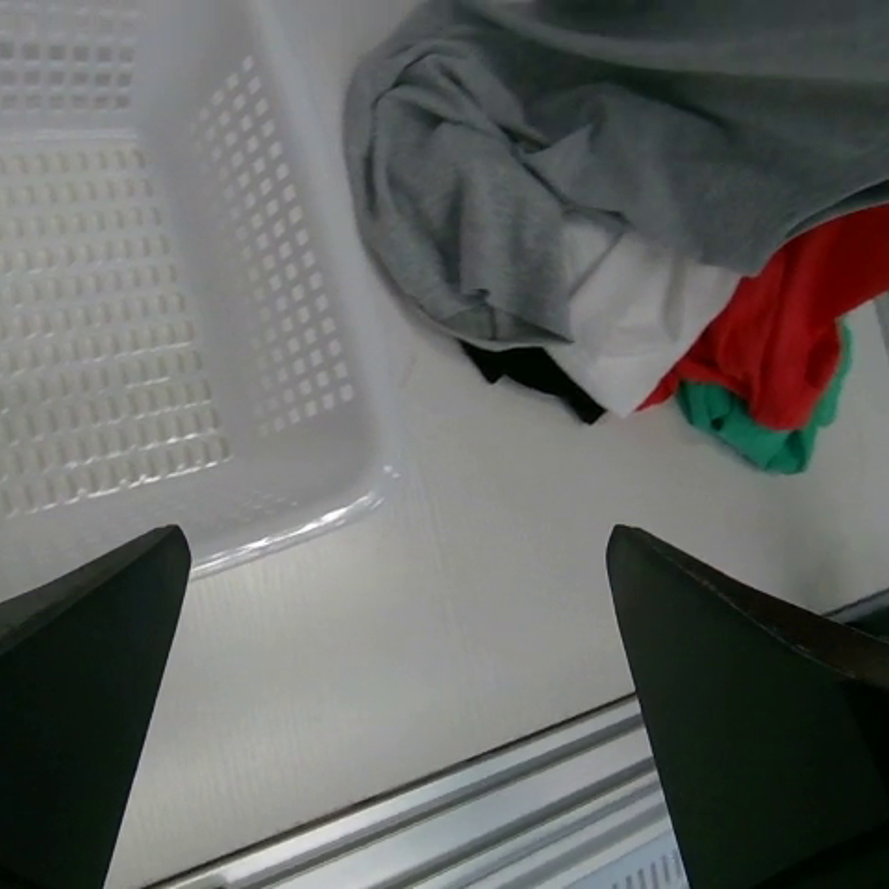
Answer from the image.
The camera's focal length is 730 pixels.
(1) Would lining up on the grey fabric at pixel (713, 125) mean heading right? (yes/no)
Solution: Yes.
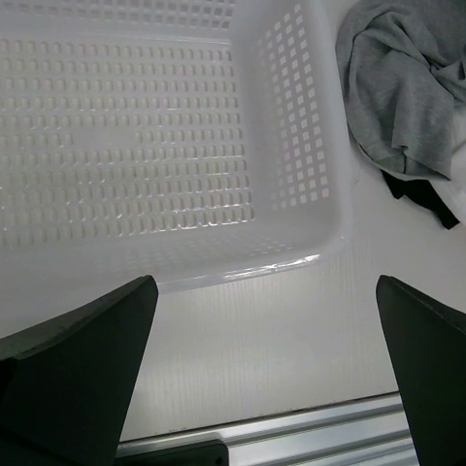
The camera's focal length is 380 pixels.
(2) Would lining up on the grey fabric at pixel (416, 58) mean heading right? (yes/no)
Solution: Yes.
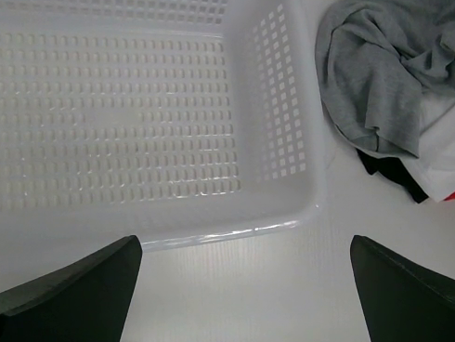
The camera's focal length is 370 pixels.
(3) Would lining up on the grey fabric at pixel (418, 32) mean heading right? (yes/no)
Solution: Yes.
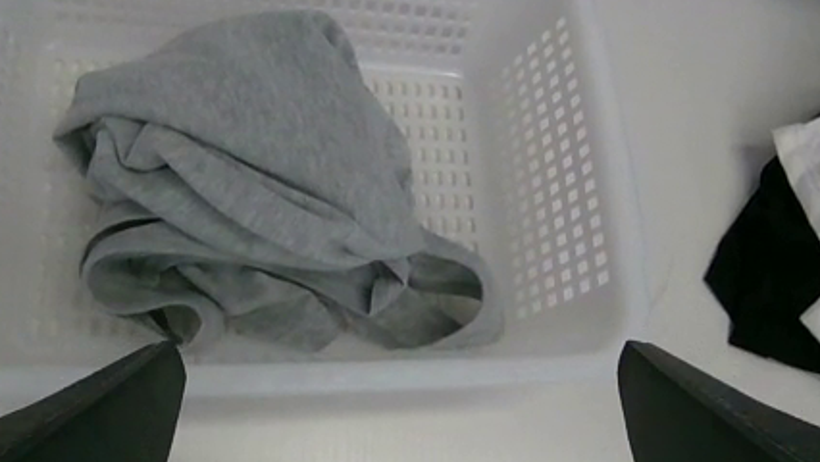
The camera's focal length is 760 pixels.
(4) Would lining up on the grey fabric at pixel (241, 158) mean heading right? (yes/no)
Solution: No.
